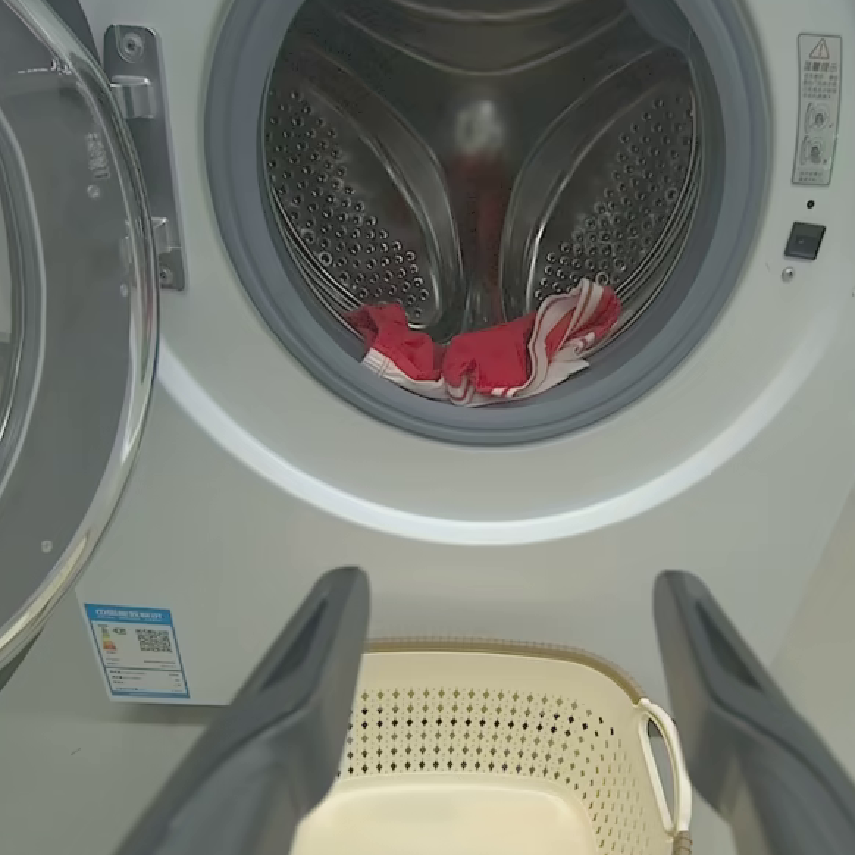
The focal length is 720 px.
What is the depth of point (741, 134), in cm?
38.3
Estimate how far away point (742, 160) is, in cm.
39.2
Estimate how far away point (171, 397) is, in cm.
43.0
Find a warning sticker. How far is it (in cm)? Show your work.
Pixel: (820, 47)
Edge pixels: (814, 183), (820, 34)
Span in the image = √((820 - 814)² + (183 - 34)²) = 149 px
Real span ≈ 7.4 cm
Depth = focal length × real span / span in the image = 720 × 7.4 / 149 = 35.8 cm
